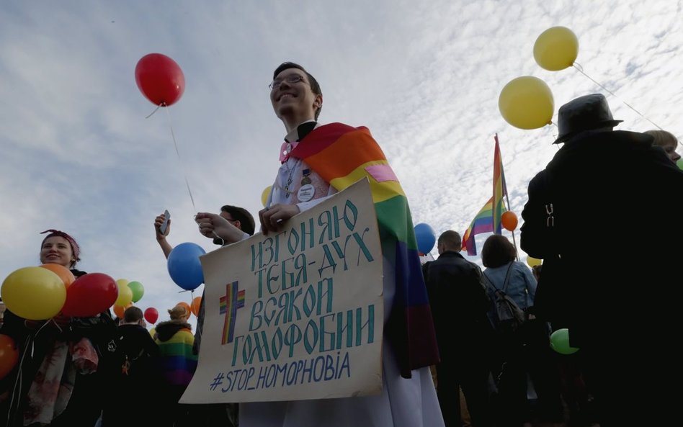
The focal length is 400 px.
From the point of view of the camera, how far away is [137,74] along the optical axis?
334 centimetres

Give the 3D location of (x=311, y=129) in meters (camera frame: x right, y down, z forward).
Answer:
(-0.14, -0.39, 1.88)

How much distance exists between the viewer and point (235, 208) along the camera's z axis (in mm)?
3746

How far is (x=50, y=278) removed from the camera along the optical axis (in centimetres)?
258

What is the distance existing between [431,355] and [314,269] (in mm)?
463

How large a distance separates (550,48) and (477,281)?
3.01 meters

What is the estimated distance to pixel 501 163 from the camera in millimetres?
8812

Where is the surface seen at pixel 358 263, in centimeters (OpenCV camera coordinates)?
(5, 15, 122)

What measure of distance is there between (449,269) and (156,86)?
3036 millimetres

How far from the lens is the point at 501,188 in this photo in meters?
8.35

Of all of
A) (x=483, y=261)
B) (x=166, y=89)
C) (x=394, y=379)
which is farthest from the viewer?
(x=483, y=261)

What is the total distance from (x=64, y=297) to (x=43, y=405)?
0.65 meters

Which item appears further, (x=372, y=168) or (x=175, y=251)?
(x=175, y=251)

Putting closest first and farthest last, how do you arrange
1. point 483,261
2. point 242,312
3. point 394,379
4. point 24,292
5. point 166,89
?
point 394,379
point 242,312
point 24,292
point 166,89
point 483,261

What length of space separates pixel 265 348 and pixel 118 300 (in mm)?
6173

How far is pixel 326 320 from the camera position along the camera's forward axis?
4.04 feet

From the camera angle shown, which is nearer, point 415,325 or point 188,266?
point 415,325

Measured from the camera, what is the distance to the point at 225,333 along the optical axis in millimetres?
1540

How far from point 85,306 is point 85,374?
1.48 ft

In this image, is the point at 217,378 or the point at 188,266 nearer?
the point at 217,378

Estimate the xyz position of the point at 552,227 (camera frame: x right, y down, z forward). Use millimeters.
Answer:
(920, 60, 1760)

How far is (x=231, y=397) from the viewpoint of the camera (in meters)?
1.35

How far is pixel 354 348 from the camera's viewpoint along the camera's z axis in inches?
44.0
